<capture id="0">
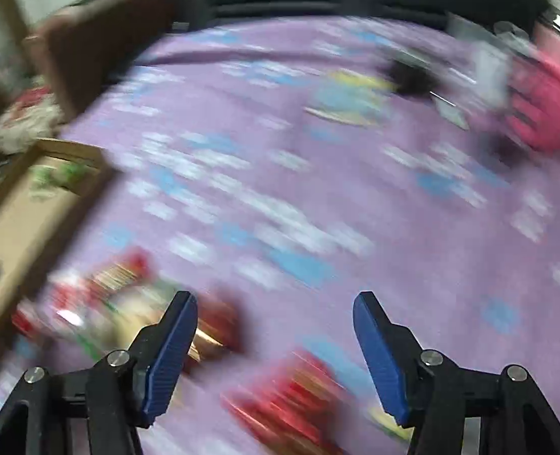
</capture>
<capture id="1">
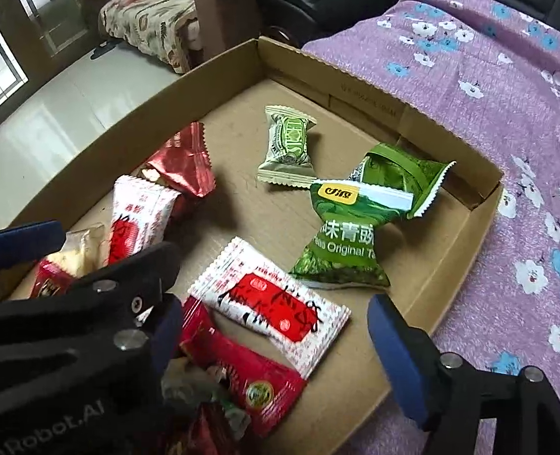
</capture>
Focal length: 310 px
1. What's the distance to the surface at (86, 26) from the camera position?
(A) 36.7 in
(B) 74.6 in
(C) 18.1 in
B
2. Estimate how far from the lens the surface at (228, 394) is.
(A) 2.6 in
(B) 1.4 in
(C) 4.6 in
C
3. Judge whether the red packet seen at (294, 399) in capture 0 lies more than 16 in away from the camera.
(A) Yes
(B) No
B
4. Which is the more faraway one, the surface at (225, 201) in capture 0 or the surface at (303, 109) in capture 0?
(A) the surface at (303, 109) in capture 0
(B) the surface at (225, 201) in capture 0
A
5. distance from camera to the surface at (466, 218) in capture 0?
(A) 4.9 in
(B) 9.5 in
B
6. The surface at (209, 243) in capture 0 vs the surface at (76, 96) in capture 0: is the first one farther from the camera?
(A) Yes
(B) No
B
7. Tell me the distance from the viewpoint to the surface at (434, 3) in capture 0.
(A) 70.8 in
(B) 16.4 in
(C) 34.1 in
C
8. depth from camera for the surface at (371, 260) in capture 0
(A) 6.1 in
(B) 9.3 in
B
